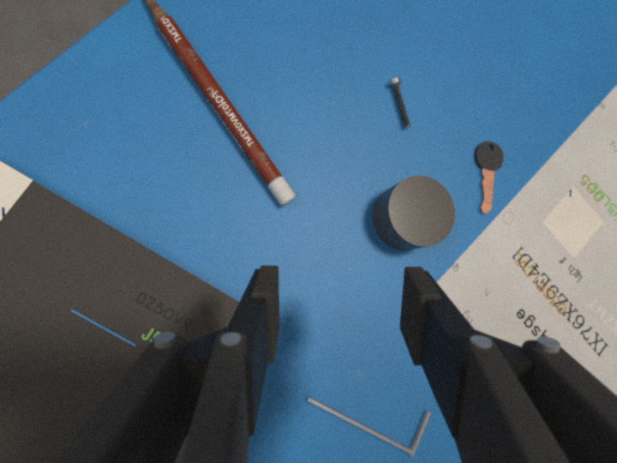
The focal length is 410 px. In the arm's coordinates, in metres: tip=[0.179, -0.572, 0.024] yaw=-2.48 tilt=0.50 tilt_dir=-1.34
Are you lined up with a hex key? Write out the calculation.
Hex key: pixel (372, 430)
Where the gripper would land: (294, 294)
Error right in the image ≈ 0.044 m
Error up in the image ≈ -0.072 m
Image right, in the arm's axes = (cos(yaw), sin(yaw)) = (cos(-2.48), sin(-2.48)) = (-0.789, -0.614)
Image up, in the arm's axes = (-sin(yaw), cos(yaw)) = (0.614, -0.789)
Move = error right × image right + error up × image up = 0.044 × (-0.789, -0.614) + (-0.072) × (0.614, -0.789) = (-0.079, 0.030) m
New position = tip + move = (0.179, -0.572) + (-0.079, 0.030) = (0.100, -0.542) m
Length of the move = √((-0.079)² + 0.030²) = 0.085 m
Lined up (within 0.02 m)? 0.085 ≥ 0.02, so no
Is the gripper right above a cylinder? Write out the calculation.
Cylinder: pixel (414, 213)
Where the gripper would land: (294, 294)
Error right in the image ≈ 0.061 m
Error up in the image ≈ 0.045 m
Image right, in the arm's axes = (cos(yaw), sin(yaw)) = (cos(-2.48), sin(-2.48)) = (-0.789, -0.614)
Image up, in the arm's axes = (-sin(yaw), cos(yaw)) = (0.614, -0.789)
Move = error right × image right + error up × image up = 0.061 × (-0.789, -0.614) + 0.045 × (0.614, -0.789) = (-0.020, -0.073) m
New position = tip + move = (0.179, -0.572) + (-0.020, -0.073) = (0.159, -0.645) m
Length of the move = √((-0.020)² + (-0.073)²) = 0.076 m
Lined up (within 0.02 m)? 0.076 ≥ 0.02, so no
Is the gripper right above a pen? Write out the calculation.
Pen: pixel (221, 105)
Where the gripper would land: (294, 294)
Error right in the image ≈ -0.044 m
Error up in the image ≈ 0.101 m
Image right, in the arm's axes = (cos(yaw), sin(yaw)) = (cos(-2.48), sin(-2.48)) = (-0.789, -0.614)
Image up, in the arm's axes = (-sin(yaw), cos(yaw)) = (0.614, -0.789)
Move = error right × image right + error up × image up = -0.044 × (-0.789, -0.614) + 0.101 × (0.614, -0.789) = (0.097, -0.053) m
New position = tip + move = (0.179, -0.572) + (0.097, -0.053) = (0.276, -0.625) m
Length of the move = √(0.097² + (-0.053)²) = 0.111 m
Lined up (within 0.02 m)? 0.111 ≥ 0.02, so no
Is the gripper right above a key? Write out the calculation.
Key: pixel (488, 170)
Where the gripper would land: (294, 294)
Error right in the image ≈ 0.125 m
Error up in the image ≈ 0.080 m
Image right, in the arm's axes = (cos(yaw), sin(yaw)) = (cos(-2.48), sin(-2.48)) = (-0.789, -0.614)
Image up, in the arm's axes = (-sin(yaw), cos(yaw)) = (0.614, -0.789)
Move = error right × image right + error up × image up = 0.125 × (-0.789, -0.614) + 0.080 × (0.614, -0.789) = (-0.050, -0.140) m
New position = tip + move = (0.179, -0.572) + (-0.050, -0.140) = (0.129, -0.712) m
Length of the move = √((-0.050)² + (-0.140)²) = 0.149 m
Lined up (within 0.02 m)? 0.149 ≥ 0.02, so no
